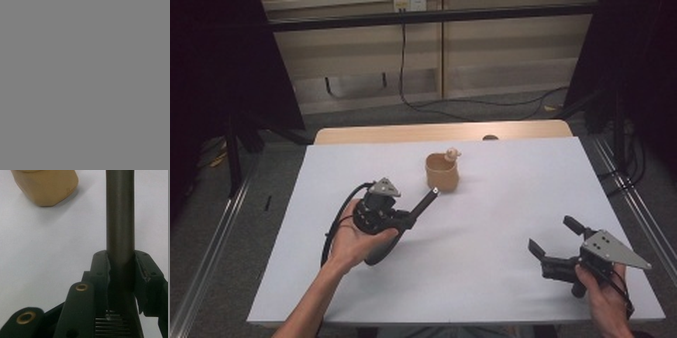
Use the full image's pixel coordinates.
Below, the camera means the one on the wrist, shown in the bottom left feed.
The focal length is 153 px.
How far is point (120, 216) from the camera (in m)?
0.079
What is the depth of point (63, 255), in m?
0.191
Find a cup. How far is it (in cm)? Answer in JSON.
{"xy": [45, 185], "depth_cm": 18.6}
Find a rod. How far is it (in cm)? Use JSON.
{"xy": [120, 215], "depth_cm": 7.9}
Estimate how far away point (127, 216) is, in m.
0.079
